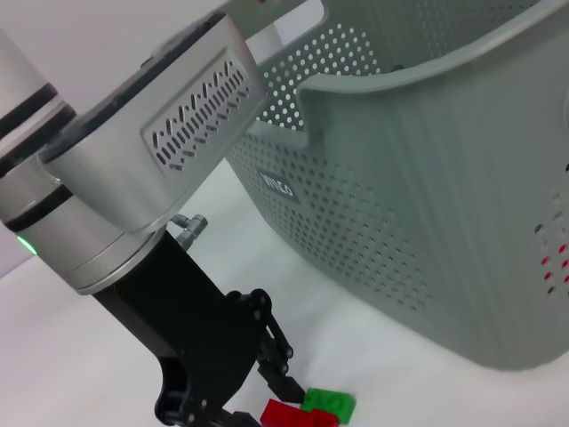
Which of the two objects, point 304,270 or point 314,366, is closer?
point 314,366

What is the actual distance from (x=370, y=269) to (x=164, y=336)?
138 mm

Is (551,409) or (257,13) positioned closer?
(551,409)

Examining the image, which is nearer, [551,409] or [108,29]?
[551,409]

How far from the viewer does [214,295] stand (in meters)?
0.265

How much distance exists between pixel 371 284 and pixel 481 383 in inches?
3.33

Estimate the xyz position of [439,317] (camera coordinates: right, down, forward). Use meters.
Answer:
(0.082, 0.056, 0.298)

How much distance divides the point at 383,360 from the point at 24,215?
23.9 cm

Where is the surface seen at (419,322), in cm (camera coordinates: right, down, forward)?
(7.9, 6.5, 32.9)

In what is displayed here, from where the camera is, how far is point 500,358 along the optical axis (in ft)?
0.962

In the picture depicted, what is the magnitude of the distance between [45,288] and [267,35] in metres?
0.477

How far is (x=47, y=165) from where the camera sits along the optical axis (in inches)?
7.65

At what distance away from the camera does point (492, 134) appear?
207 millimetres

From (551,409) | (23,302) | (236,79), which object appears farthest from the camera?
(23,302)

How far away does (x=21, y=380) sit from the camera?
521 mm

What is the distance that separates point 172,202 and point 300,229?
7.47 inches

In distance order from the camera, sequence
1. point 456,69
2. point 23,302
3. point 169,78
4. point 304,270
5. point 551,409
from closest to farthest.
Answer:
1. point 456,69
2. point 169,78
3. point 551,409
4. point 304,270
5. point 23,302

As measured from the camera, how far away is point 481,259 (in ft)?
0.801

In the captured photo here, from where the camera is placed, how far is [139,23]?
2.386 feet

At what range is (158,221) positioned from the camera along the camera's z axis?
213 mm

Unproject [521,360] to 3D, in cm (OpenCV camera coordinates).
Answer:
(12.4, 7.8, 29.2)

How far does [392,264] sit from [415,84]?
13.0 centimetres

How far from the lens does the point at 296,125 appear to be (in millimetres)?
557
